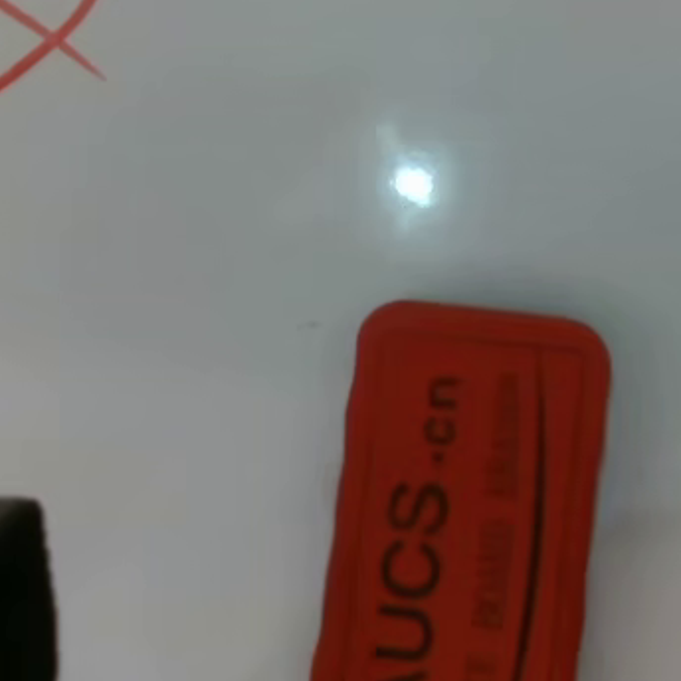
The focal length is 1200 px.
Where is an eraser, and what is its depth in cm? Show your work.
Pixel: (472, 527)
Edge pixels: (336, 504), (590, 533)
Size in the image = √((590 − 336)² + (533 − 504)²) = 256 px
Physical size ≈ 5.5 cm
Distance = focal length × physical size ÷ size in the image = 1200 × 5.5 ÷ 256 = 25.8 cm
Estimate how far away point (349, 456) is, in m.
0.26
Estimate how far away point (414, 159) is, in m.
0.29
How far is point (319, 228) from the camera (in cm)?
28.5
